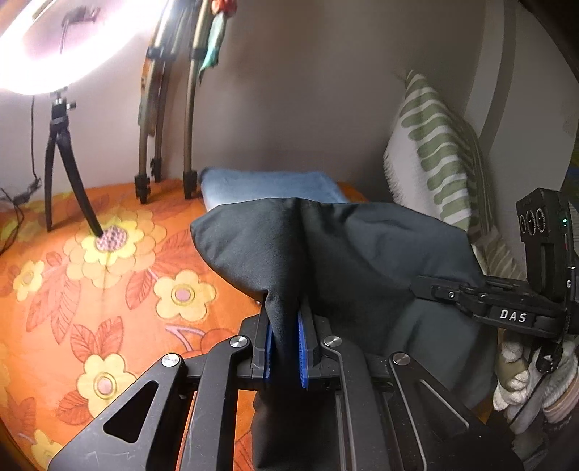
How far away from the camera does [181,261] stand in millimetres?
252

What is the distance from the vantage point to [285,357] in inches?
3.46

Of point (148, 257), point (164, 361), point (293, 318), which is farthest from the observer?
point (148, 257)

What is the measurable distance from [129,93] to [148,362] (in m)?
0.41

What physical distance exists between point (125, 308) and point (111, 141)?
1.049 feet

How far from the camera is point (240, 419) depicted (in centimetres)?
13.7

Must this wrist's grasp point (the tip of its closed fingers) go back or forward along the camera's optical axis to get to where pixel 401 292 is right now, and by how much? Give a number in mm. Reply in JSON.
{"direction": "forward", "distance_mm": 32}

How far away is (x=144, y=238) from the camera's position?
263mm

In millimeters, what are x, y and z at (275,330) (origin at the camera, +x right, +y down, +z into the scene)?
(-4, 38, 90)

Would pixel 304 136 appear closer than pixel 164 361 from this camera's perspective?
No

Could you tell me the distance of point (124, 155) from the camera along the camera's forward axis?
1.053 ft

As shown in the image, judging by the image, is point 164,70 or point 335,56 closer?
point 164,70

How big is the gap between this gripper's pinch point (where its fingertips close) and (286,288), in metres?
0.03

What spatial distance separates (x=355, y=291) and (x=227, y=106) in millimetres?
394

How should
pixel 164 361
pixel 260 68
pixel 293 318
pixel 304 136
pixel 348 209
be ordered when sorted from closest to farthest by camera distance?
1. pixel 164 361
2. pixel 293 318
3. pixel 348 209
4. pixel 260 68
5. pixel 304 136

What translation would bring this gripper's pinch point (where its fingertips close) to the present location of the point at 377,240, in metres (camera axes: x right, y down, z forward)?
(0.081, -0.036, 0.052)

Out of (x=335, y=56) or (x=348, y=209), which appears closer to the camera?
(x=348, y=209)

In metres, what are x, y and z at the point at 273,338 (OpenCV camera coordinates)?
(-0.005, 0.041, 0.088)

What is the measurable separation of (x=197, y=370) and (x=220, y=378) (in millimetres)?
13

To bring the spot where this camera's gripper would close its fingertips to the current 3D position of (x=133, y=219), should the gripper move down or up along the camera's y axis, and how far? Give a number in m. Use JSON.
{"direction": "up", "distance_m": 0.070}

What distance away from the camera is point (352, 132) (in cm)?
51.5

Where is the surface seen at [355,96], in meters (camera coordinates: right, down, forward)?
(0.173, -0.358, 0.443)

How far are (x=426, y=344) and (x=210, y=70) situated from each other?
1.604 feet

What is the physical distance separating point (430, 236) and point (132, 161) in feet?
1.59

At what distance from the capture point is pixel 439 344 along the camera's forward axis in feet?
0.43

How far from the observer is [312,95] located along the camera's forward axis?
0.41 meters

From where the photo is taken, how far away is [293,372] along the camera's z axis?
90 mm
